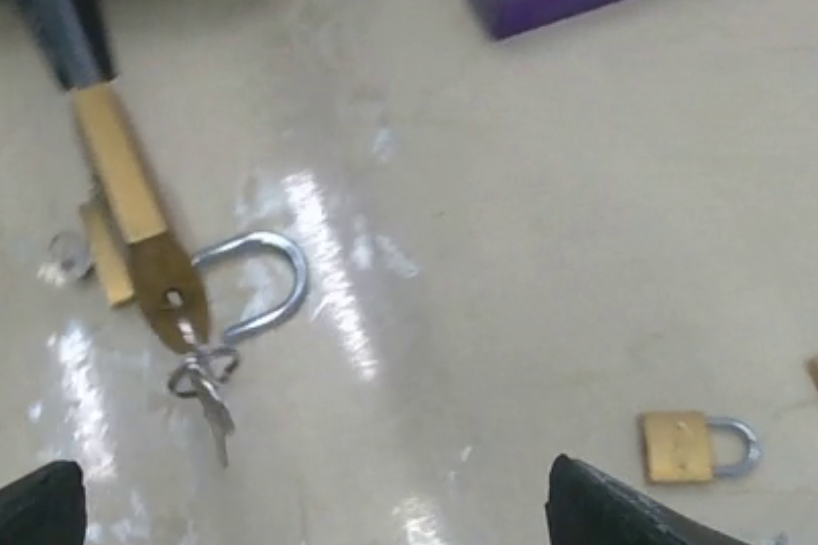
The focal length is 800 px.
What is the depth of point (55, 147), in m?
0.492
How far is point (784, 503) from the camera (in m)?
0.404
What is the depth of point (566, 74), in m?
0.484
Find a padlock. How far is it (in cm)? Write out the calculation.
Pixel: (678, 438)
Endpoints: (644, 447), (760, 447)
Size in the image = 760 − 644 = 116 px
Real size ≈ 6.2 cm
Distance from the camera = focal length × real size / size in the image = 800 × 6.2 / 116 = 42.8 cm
